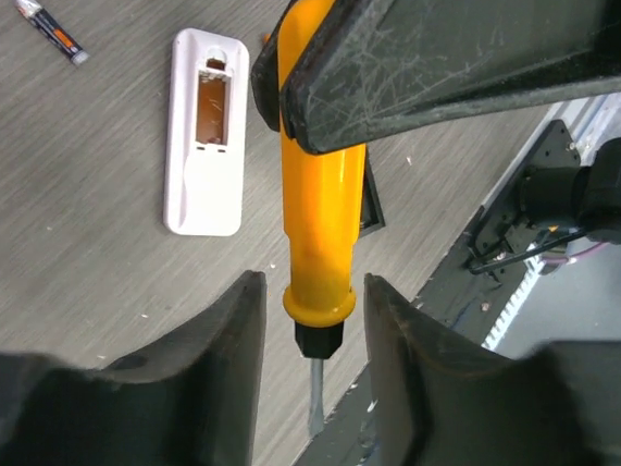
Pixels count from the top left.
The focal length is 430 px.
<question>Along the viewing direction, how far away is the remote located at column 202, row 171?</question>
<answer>0.273 m</answer>
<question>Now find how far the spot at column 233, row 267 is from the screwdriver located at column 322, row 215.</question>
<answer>0.226 m</answer>
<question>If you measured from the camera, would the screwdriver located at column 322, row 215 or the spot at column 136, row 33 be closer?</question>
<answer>the screwdriver located at column 322, row 215</answer>
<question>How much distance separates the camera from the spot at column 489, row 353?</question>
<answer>0.077 m</answer>
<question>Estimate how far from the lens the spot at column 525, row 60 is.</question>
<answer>0.085 m</answer>
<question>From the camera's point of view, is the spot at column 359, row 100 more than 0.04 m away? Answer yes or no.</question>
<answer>yes</answer>
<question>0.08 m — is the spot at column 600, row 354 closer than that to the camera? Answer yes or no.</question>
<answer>yes</answer>
